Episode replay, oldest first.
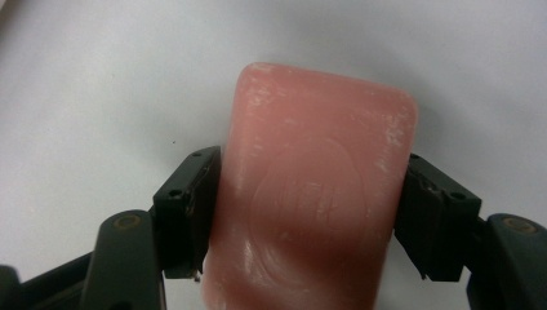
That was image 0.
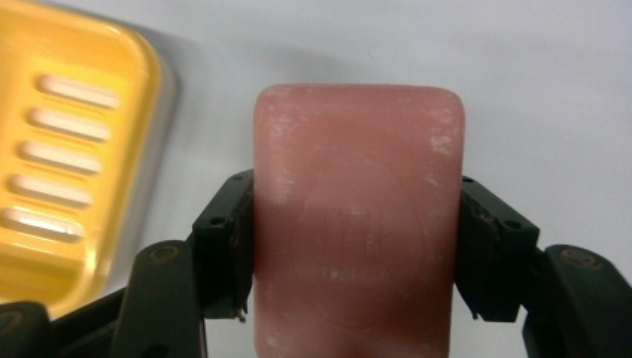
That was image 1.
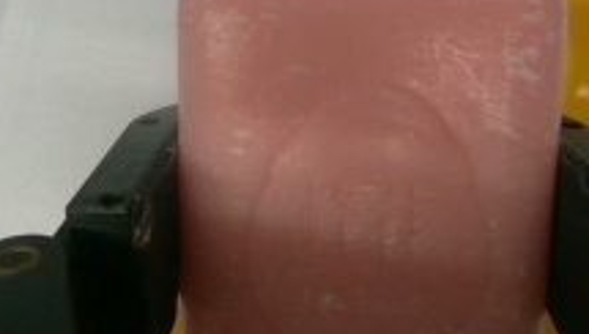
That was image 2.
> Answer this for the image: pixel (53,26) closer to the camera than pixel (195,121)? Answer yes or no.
no
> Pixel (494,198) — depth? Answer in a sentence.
The camera is 7.8 centimetres from pixel (494,198).
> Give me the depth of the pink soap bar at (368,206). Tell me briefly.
Looks like 7.7 centimetres.
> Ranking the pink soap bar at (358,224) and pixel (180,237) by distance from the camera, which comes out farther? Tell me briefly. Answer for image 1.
Looks like pixel (180,237).
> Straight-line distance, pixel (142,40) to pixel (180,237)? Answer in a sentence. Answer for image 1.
They're about 10.0 centimetres apart.
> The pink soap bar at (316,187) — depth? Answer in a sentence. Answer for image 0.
It's about 6.8 centimetres away.
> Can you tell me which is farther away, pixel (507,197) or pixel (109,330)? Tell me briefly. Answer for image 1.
Farther: pixel (507,197)
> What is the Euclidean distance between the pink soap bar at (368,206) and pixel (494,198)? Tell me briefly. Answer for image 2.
Approximately 1.7 centimetres.
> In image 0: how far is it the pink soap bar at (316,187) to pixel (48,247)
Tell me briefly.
Around 11.6 centimetres.
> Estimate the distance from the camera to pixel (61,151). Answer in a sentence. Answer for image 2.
The depth is 17.5 centimetres.
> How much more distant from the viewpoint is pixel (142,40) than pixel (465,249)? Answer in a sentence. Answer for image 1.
My estimate is 6.4 centimetres.
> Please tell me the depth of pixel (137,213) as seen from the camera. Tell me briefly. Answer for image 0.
Approximately 6.5 centimetres.
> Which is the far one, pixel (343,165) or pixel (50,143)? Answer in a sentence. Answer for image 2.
Pixel (50,143) is the farther one.
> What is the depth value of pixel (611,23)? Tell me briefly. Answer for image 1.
Looks like 19.5 centimetres.
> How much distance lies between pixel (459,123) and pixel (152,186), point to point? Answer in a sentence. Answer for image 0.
It's about 12.3 centimetres.
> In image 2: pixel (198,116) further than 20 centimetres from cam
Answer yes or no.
no
